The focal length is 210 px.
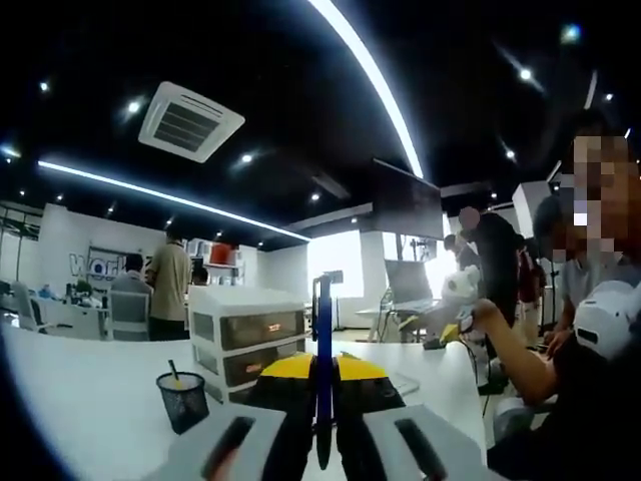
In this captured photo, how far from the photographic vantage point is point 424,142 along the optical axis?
7.802 ft

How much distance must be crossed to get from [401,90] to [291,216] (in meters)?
3.735

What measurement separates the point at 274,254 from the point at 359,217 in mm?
2713

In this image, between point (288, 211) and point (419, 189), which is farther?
point (288, 211)

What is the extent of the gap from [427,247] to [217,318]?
6.308ft

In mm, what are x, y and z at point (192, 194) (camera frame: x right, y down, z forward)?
(-2470, -1131, 3315)

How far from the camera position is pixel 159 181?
2643 millimetres

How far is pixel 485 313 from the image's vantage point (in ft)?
1.054

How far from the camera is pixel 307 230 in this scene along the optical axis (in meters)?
5.656

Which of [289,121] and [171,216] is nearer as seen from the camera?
[289,121]

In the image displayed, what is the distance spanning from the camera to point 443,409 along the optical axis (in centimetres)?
26.3

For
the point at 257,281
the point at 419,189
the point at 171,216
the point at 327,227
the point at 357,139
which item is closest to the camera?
the point at 419,189

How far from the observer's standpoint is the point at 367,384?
0.076 metres

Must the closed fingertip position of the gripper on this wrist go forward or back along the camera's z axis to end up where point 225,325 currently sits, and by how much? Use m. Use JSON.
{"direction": "forward", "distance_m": 0.179}

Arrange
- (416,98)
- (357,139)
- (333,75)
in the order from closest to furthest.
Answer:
(333,75), (416,98), (357,139)

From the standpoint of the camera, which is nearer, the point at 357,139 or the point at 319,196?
the point at 357,139

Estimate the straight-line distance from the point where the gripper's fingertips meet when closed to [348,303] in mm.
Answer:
5096

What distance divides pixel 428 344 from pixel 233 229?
5.340 meters

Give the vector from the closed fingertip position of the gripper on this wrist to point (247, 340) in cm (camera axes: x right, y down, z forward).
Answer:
(-13.0, 9.8, 20.7)

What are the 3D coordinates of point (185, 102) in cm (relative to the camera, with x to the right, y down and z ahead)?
(-113.5, -124.9, 111.0)

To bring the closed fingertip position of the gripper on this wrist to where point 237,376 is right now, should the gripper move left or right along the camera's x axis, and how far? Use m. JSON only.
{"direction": "left", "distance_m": 0.144}

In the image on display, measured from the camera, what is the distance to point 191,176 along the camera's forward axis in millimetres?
2805

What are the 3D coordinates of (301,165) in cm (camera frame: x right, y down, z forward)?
(-34.3, -137.6, 305.4)

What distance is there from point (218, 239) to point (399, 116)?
16.889 feet

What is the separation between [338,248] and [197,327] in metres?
5.175

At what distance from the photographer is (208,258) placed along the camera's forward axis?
4.823 meters

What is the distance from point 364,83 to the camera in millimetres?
1595
